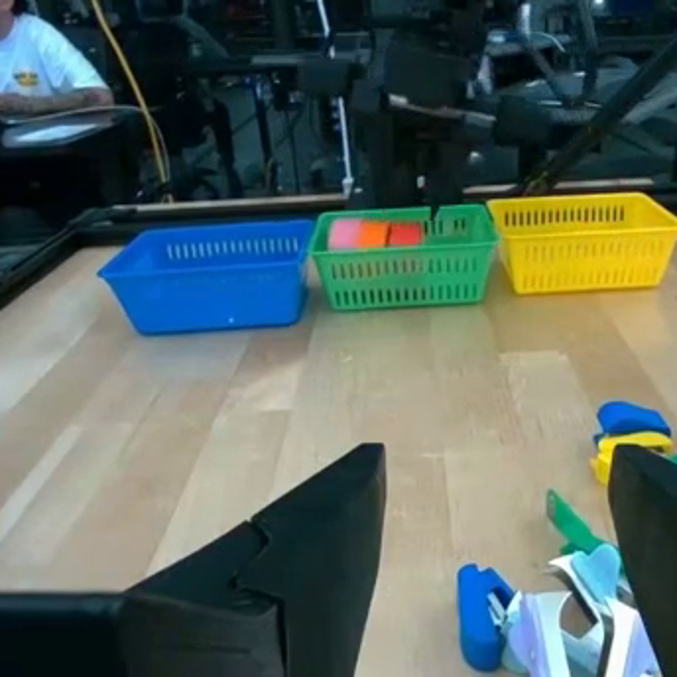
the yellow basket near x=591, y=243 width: 5.6 inches
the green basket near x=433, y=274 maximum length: 5.4 inches
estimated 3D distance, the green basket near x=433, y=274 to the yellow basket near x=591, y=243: 5.2 inches
